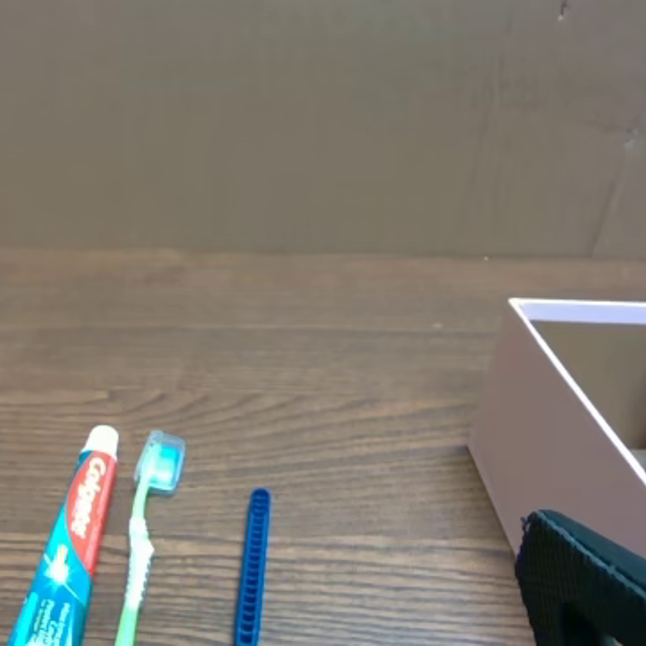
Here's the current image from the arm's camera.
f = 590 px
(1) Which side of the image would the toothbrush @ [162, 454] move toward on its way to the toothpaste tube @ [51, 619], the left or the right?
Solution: left
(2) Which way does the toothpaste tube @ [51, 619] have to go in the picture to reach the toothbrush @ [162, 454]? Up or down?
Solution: up
